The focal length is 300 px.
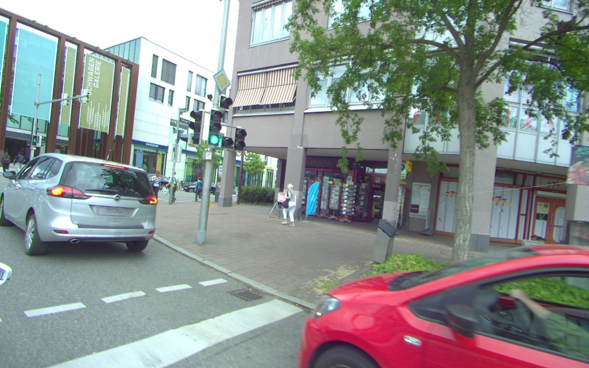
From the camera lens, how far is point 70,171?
4.76 metres

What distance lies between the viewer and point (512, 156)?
10755 millimetres

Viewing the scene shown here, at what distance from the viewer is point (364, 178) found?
16548 millimetres

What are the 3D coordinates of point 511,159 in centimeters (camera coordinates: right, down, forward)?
(771, -111, 1080)

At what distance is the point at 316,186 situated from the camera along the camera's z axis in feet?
44.8

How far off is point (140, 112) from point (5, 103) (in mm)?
13279

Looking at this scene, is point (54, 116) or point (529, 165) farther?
point (54, 116)

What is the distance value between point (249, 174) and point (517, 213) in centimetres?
3910

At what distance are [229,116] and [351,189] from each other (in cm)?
774

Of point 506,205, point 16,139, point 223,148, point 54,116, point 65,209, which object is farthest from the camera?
point 16,139

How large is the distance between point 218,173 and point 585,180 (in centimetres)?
1910

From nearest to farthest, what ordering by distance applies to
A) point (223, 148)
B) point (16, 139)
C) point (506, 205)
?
point (223, 148)
point (506, 205)
point (16, 139)

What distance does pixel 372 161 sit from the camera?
16.3 m

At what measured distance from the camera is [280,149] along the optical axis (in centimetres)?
1568

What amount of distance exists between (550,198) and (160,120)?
1607 inches

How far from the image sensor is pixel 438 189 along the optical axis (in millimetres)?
13906

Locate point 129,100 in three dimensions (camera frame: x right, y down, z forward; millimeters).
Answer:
(-19034, -10142, 34607)

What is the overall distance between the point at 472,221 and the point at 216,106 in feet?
19.8

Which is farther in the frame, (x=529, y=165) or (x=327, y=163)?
(x=327, y=163)

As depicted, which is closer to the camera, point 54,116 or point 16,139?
point 54,116

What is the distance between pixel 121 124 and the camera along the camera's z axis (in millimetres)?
34215

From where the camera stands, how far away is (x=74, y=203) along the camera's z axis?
4668 millimetres

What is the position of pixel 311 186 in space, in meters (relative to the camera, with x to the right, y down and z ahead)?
(0.70, -0.24, 13.71)
